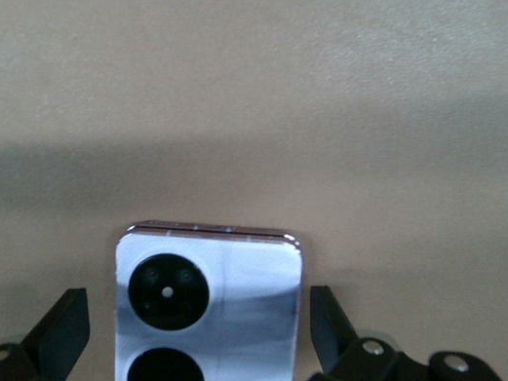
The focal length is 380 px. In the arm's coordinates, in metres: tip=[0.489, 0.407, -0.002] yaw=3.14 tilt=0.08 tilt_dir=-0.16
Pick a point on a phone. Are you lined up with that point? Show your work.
Phone: pixel (208, 295)
Spot straight below the gripper: (199, 293)
Gap right in the picture ≈ 0.006 m
Gap up in the picture ≈ 0.009 m
Picture right, in the arm's axes = (cos(yaw), sin(yaw)) = (cos(3.14), sin(3.14)) = (-1.000, 0.002)
Picture up, in the arm's axes = (-sin(yaw), cos(yaw)) = (-0.002, -1.000)
Move = gap right * picture right + gap up * picture up = 0.006 * (-1.000, 0.002) + 0.009 * (-0.002, -1.000) = (-0.006, -0.009) m
New position = tip + move = (0.489, 0.407) + (-0.006, -0.009) = (0.483, 0.398) m
Distance to move = sqrt((-0.006)^2 + (-0.009)^2) = 0.011 m
Lined up (within 0.02 m)? 0.011 < 0.02, so yes
